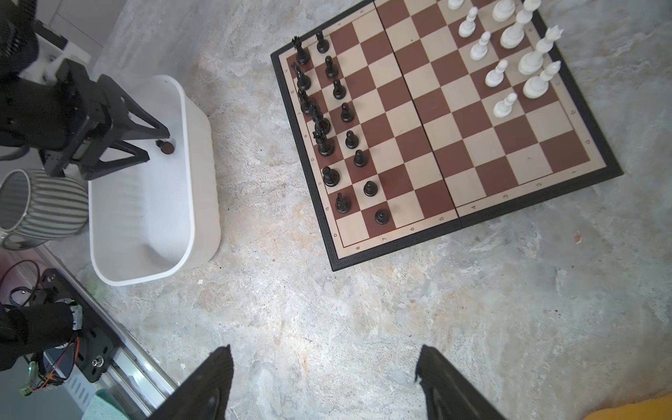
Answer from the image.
Say the board at (458, 167) is blown rightward. Does it drift toward the middle or the edge of the image?
a: the middle
b: the edge
b
Suppose the black pawn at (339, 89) stays put and the dark square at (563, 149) is blown toward it. Would the dark square drift to the right in the photo?
a: yes
b: no
b
Scanning the photo from right to left, which object comes up first: the dark square or the black pawn?
a: the dark square
b: the black pawn
a
Suppose you stand behind the camera facing the same way. Which shoulder, left or right, is the board at (458, 167) farther from?
a: left
b: right
a
